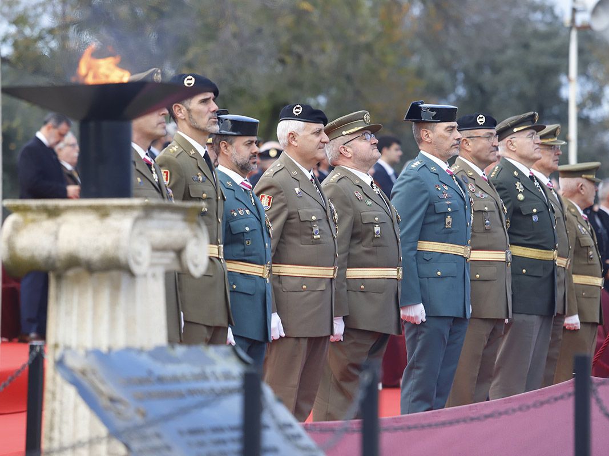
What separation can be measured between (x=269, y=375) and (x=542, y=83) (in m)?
45.9

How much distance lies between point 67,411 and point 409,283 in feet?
20.5

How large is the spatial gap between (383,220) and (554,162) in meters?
3.80

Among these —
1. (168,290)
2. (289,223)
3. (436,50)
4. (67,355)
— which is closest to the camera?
(67,355)

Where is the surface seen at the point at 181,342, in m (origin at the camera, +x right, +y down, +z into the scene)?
(-0.60, 0.56, 10.13)

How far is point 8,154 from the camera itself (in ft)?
98.8

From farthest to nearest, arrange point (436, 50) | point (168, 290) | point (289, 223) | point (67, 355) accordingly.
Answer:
point (436, 50) > point (289, 223) > point (168, 290) > point (67, 355)

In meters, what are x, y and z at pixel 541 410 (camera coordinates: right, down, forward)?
(1.17, 0.90, 10.26)

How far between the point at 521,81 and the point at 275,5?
22.0 metres

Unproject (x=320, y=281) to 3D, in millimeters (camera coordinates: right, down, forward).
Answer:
(92, 308, 12039)

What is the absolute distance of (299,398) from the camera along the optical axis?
12.2 m

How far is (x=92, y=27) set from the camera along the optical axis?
7.95 m

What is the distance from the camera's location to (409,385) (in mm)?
12862

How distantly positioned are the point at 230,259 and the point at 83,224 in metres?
4.76

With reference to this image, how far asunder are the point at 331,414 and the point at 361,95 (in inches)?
1107

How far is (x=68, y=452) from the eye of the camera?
6.73 m

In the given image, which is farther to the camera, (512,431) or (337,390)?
(337,390)

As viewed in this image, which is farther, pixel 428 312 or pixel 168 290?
pixel 428 312

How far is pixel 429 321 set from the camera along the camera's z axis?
42.5ft

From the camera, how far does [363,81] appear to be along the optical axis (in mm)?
40567

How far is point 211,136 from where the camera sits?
12717 mm

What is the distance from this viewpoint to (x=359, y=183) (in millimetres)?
12947

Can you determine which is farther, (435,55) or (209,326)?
(435,55)
